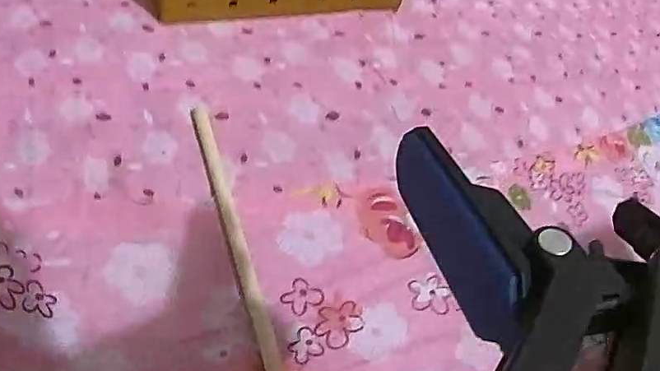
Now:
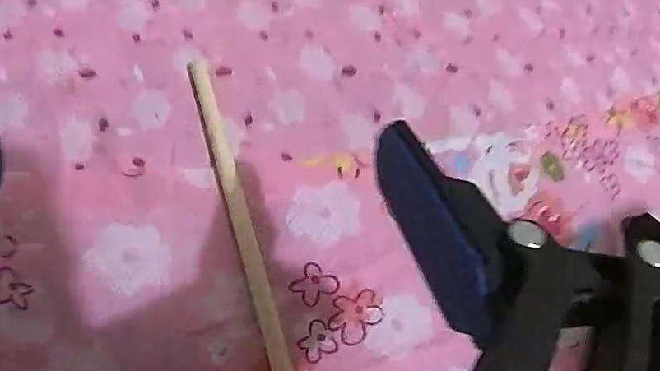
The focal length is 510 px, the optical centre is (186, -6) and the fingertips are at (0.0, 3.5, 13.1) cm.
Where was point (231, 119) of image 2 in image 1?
[228, 157]
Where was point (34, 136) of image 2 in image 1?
[55, 169]
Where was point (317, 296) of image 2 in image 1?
[304, 307]
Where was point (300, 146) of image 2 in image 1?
[289, 180]
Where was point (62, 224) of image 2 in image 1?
[81, 244]
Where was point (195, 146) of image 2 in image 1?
[197, 178]
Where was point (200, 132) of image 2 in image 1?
[201, 167]
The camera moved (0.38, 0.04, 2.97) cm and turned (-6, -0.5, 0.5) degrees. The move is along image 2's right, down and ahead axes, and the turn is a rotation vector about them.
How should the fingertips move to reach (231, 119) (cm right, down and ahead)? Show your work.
Match in image 1: (228, 157)
Lens distortion: too large to triangulate
Depth by eye ≈ 18.3 cm
Right of the camera = (x - centre x) * depth / focal length = (231 - 186) * 18.3 / 510 = 1.6 cm
Down from the camera = (y - centre y) * depth / focal length = (119 - (-6)) * 18.3 / 510 = 4.5 cm
Offset = (right, down, depth) - fingertips = (1.6, 4.5, 18.3) - (0.0, 3.5, 13.1) = (1.6, 1.0, 5.2) cm
If I closed now, would that point be between the fingertips? no
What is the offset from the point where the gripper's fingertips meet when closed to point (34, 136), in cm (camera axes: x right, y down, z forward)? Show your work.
Match in image 1: (55, 169)
Lens distortion: large, but it has little effect on this depth
With the camera's turn undone = (55, 169) rotated by (6, 0.5, -0.5) degrees = (65, 112)
Parallax in x = 65 - 34 = 31 px
Pixels from centre = 65 - 186 = -121 px
Depth = (focal length * move right - pixels from centre * move ahead) / parallax = (510 * 0.38 - (-121) * 2.97) / 31 = (193.8 - (-359.37)) / 31 = 553.17 / 31 = 17.8 cm
Right of the camera ≈ -5.6 cm
Down from the camera ≈ 5.2 cm
Offset = (right, down, depth) - fingertips = (-5.6, 5.2, 17.8) - (0.0, 3.5, 13.1) = (-5.6, 1.7, 4.7) cm
If I closed now, would that point be between the fingertips? no
